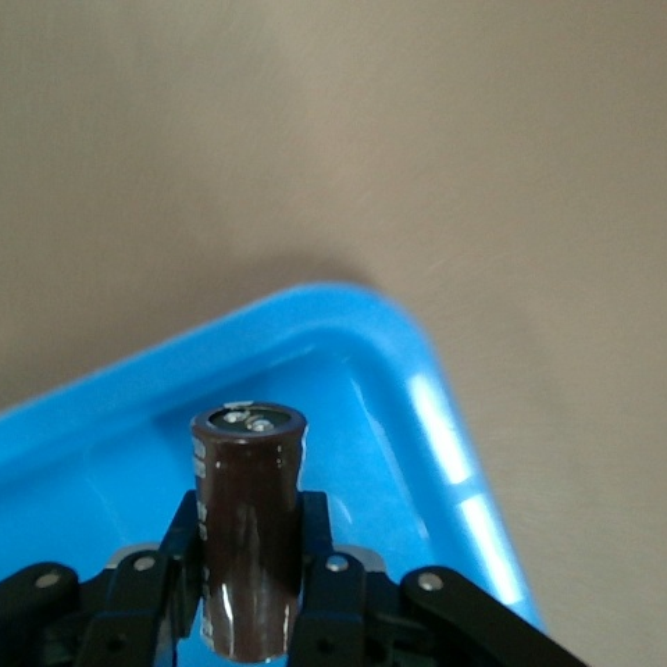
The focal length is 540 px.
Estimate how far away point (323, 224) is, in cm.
18.9
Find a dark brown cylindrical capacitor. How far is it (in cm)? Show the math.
Position in the image: (248, 443)
Endpoints: (200, 532), (299, 532)
Span in the image = 299 - 200 = 99 px
Real span ≈ 2.5 cm
Distance = focal length * real span / span in the image = 540 * 2.5 / 99 = 13.6 cm
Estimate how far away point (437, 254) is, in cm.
18.9
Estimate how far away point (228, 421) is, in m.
0.140
